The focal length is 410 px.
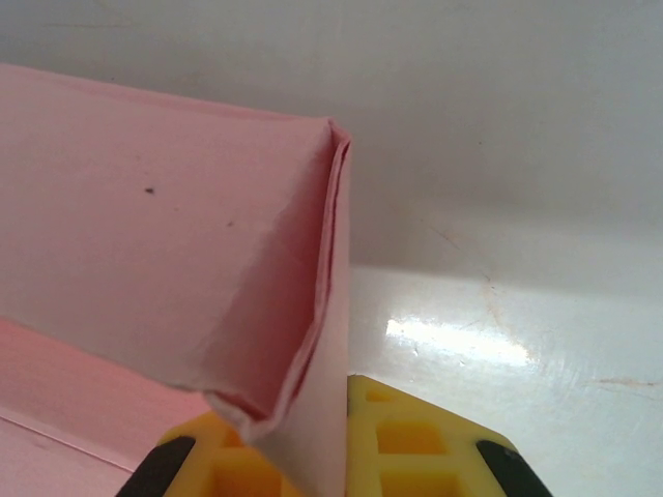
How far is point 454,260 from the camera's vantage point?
0.379 ft

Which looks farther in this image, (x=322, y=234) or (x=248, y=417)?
(x=322, y=234)

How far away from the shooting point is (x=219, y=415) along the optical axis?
7.1 centimetres

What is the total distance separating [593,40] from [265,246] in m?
0.089

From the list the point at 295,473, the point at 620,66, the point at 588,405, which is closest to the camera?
the point at 295,473

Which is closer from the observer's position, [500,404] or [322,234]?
[322,234]

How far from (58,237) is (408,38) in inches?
4.13

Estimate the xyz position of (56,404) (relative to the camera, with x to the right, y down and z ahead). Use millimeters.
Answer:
(-106, 61, 157)

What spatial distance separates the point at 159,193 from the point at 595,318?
0.123m

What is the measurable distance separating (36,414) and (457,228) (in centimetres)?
17.7

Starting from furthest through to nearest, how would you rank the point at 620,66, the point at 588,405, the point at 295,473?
the point at 588,405, the point at 620,66, the point at 295,473

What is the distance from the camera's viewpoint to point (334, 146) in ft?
0.356

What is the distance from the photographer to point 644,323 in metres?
0.109

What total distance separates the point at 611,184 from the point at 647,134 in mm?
13

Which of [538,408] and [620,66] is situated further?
[538,408]

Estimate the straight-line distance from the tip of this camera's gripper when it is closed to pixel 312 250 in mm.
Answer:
34

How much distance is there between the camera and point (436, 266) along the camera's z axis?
0.117m

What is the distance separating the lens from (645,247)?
10.3 centimetres

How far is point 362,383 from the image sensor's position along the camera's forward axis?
0.277 feet

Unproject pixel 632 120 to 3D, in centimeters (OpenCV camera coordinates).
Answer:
(7.1, -3.0, 9.5)

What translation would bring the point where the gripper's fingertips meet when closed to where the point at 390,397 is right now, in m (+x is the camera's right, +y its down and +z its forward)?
(0.010, -0.005, -0.015)

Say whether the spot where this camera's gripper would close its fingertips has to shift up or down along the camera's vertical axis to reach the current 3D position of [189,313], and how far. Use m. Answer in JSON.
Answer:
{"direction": "up", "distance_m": 0.018}

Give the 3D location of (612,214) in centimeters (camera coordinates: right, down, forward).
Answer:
(7.2, -0.9, 10.2)

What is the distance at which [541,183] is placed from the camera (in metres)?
0.104

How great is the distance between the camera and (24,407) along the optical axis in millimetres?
164

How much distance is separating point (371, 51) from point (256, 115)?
0.035 m

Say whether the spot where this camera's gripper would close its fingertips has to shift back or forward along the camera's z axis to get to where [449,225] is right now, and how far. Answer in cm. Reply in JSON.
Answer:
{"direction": "forward", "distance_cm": 1.9}
